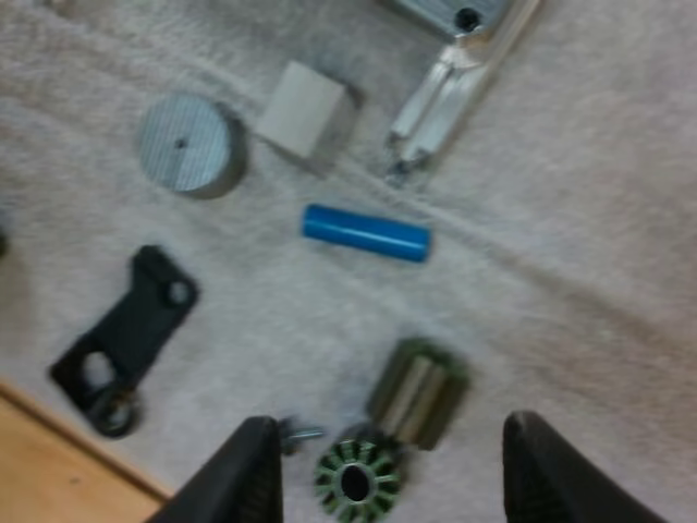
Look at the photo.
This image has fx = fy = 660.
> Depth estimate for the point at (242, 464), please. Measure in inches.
3.5 in
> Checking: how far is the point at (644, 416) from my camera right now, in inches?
12.6 in
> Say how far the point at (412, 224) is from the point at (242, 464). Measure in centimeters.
25.7 cm
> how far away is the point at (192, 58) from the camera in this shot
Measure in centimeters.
36.3 cm
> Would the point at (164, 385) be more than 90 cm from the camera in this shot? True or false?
False
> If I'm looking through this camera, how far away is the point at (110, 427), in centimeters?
36.4 cm
